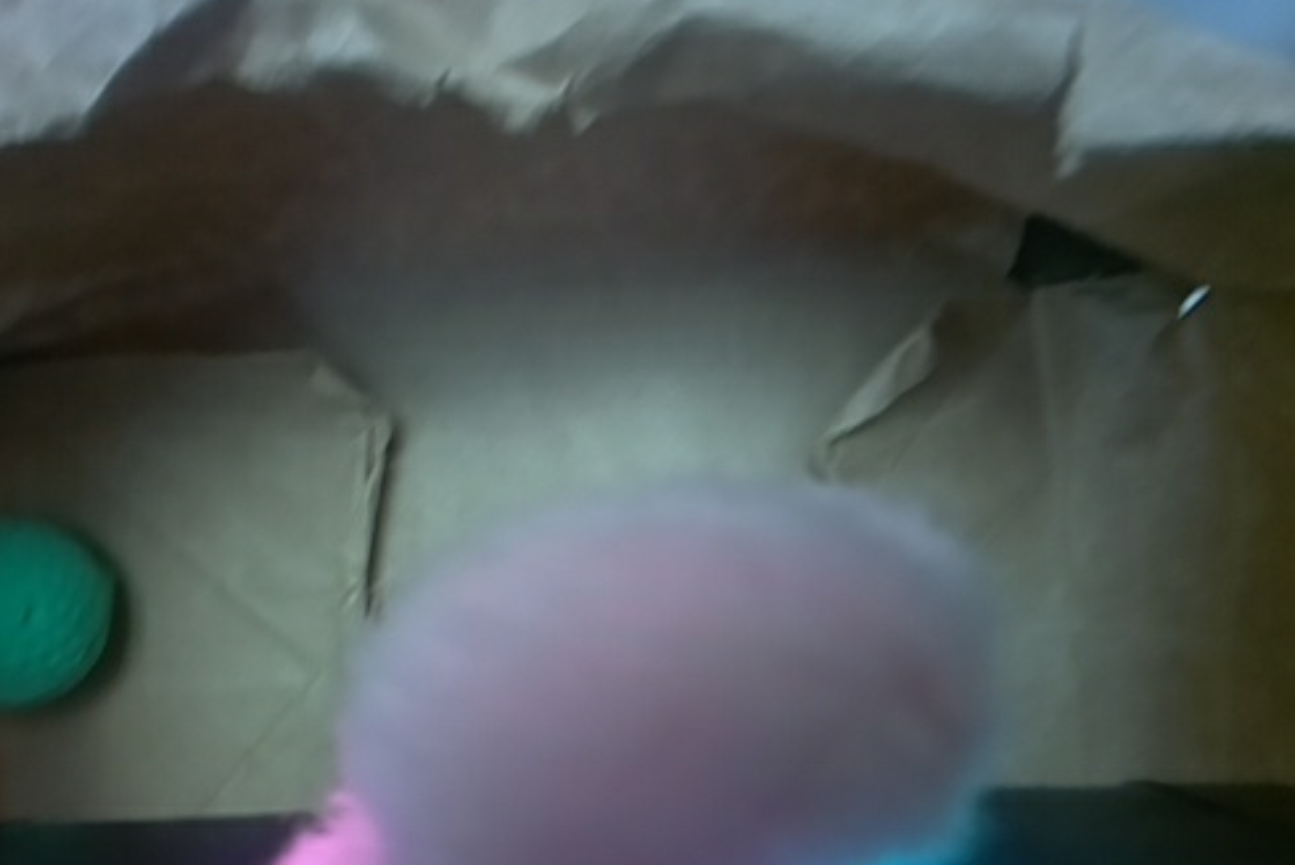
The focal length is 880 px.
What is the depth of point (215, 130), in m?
0.14
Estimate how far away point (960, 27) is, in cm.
8.0
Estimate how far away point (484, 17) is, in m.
0.10
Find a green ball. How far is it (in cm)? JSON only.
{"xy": [9, 599], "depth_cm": 16.1}
